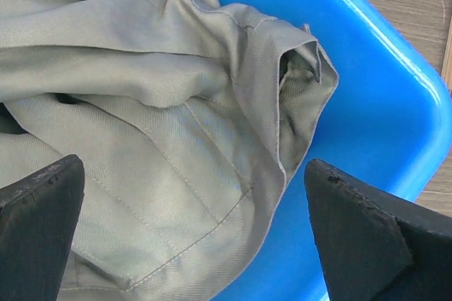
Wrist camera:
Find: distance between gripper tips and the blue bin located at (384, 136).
That's about 0.158m.
